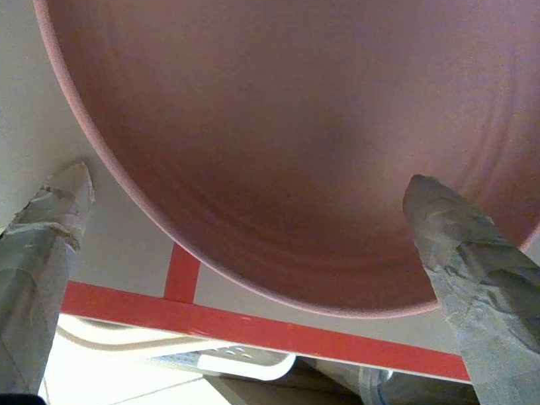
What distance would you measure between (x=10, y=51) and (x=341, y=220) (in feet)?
0.34

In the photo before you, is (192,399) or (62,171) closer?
(62,171)

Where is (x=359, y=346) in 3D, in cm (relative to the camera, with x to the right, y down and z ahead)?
(3.0, 4.9, 15.0)

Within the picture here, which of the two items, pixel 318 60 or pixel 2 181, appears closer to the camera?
pixel 2 181

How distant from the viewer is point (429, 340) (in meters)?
0.16

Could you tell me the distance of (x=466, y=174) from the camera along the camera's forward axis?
161 millimetres

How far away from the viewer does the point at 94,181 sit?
114mm

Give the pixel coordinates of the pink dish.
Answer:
(319, 122)

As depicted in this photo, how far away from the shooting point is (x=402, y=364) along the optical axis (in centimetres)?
15.7

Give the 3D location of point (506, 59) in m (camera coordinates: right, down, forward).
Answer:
(0.086, -0.052, 0.169)

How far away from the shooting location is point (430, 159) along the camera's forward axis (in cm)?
15.6

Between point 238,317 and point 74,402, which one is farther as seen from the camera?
point 74,402

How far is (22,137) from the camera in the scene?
4.09 inches

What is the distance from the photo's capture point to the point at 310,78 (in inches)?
5.53

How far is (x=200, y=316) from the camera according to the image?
12.7cm

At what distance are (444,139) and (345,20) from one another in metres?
0.05

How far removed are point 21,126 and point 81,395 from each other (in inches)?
21.74

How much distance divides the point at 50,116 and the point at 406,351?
5.48 inches
